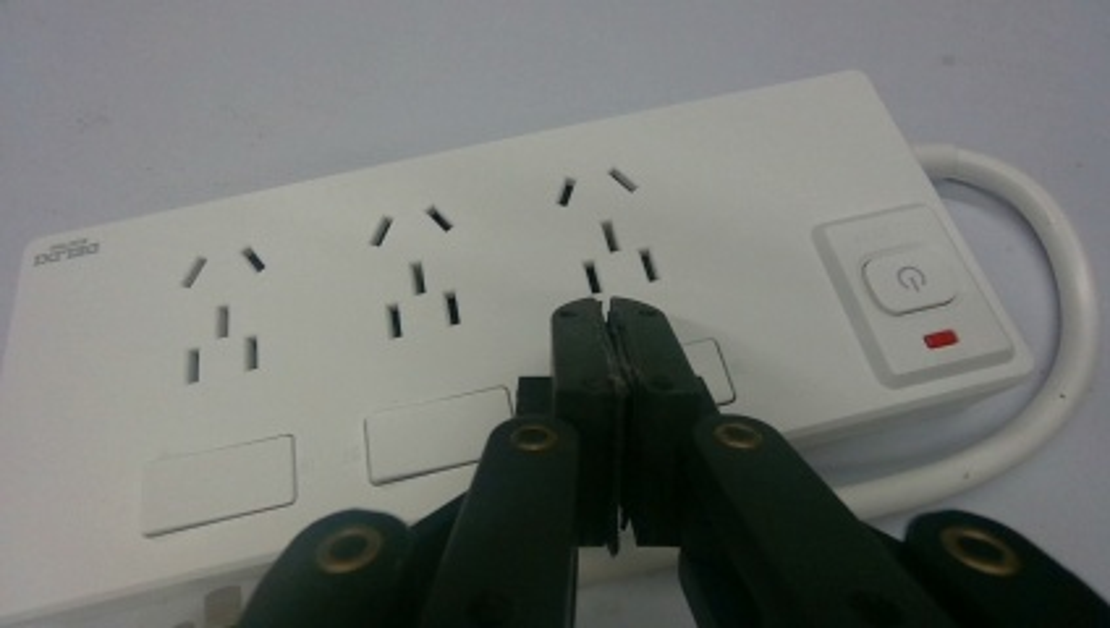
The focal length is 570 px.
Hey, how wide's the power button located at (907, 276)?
1.8 cm.
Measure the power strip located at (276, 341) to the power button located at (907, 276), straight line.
13.5 cm.
